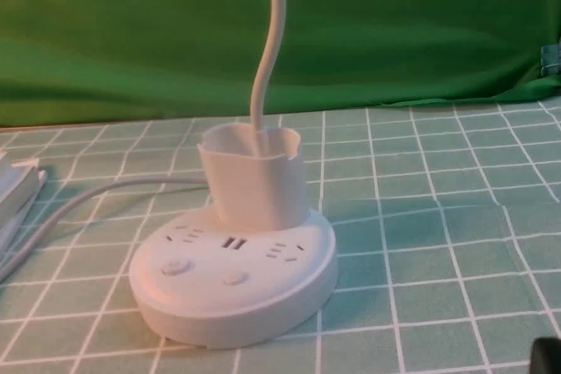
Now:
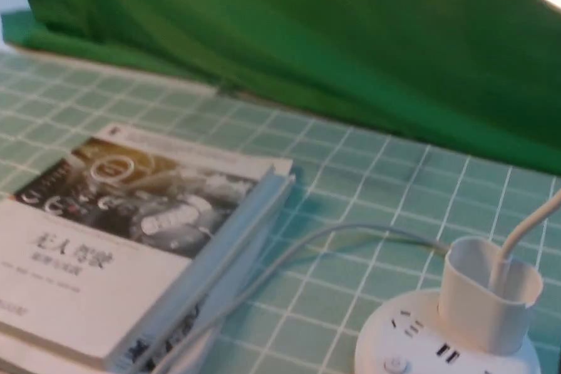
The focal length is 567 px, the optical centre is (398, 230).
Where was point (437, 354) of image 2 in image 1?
[223, 247]
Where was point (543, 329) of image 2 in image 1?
[338, 210]
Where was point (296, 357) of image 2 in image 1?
[68, 312]
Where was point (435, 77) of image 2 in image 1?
[175, 47]
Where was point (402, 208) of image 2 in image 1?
[174, 168]
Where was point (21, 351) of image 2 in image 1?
out of view
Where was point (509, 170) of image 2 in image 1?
[280, 117]
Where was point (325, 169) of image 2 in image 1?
[80, 159]
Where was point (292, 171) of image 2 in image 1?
[41, 169]
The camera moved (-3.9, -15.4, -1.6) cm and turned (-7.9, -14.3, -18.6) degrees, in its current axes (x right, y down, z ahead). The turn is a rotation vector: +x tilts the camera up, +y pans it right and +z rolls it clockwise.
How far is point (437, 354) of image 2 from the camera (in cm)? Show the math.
In image 1: (223, 247)
Lens distortion: small
With the camera's turn undone = (223, 247) rotated by (7.9, 14.3, 18.6) degrees = (383, 138)
Shift in y = 138 - 354 = -216 px
Pixels from centre = 138 - 230 = -92 px
Depth = (focal length * move down - pixels from centre * move ahead) / shift = (567 * (-15.4) - (-92) * (-1.6)) / (-216) = (-8731.8 - 147.2) / (-216) = -8879 / (-216) = 41.1 cm
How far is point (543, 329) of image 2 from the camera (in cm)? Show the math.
In image 1: (338, 210)
Lens distortion: small
With the camera's turn undone = (338, 210) rotated by (7.9, 14.3, 18.6) degrees = (501, 136)
Shift in y = 136 - 329 = -193 px
Pixels from centre = 136 - 230 = -94 px
Depth = (focal length * move down - pixels from centre * move ahead) / shift = (567 * (-15.4) - (-94) * (-1.6)) / (-193) = (-8731.8 - 150.4) / (-193) = -8882.2 / (-193) = 46.0 cm
